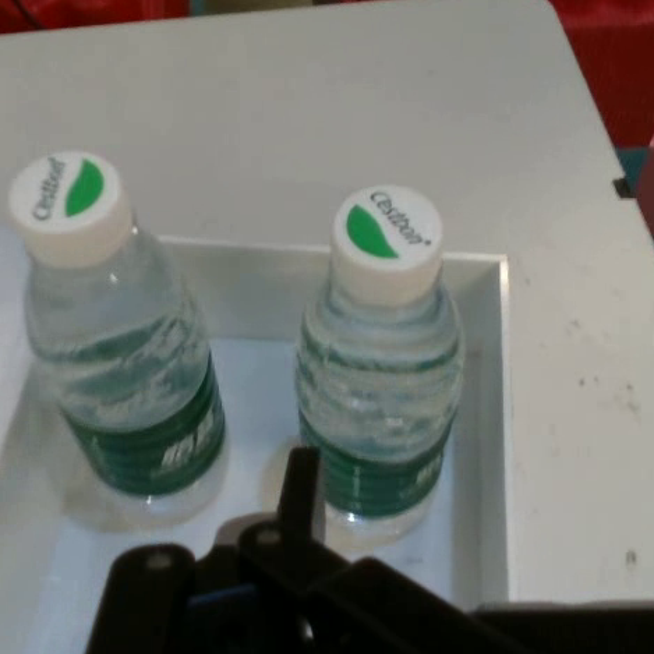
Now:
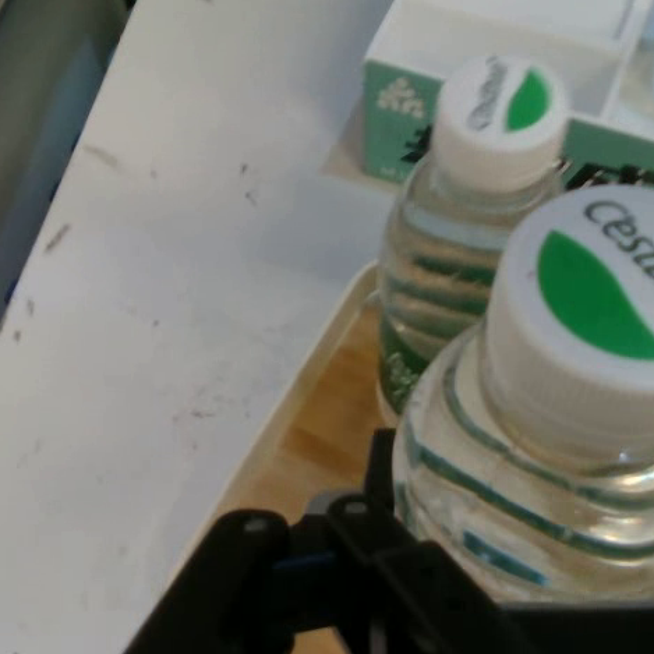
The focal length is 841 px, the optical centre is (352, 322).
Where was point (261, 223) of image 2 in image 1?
out of view
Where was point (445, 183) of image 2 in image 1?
moved
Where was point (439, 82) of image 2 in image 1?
out of view
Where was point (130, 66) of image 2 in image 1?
out of view
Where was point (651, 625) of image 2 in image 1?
on the gripper
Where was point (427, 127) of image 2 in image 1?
out of view
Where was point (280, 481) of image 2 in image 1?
out of view
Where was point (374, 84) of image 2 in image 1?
out of view
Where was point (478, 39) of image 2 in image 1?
out of view
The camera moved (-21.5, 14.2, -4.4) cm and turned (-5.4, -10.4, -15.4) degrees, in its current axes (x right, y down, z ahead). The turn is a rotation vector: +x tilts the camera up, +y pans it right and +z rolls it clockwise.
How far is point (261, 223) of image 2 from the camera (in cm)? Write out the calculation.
Same point in image 1: out of view, so can't triangulate
Depth by eye ~ 43.0 cm
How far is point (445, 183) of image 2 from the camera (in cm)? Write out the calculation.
Same point in image 1: it moved, so can't triangulate
Depth by eye ~ 21.9 cm
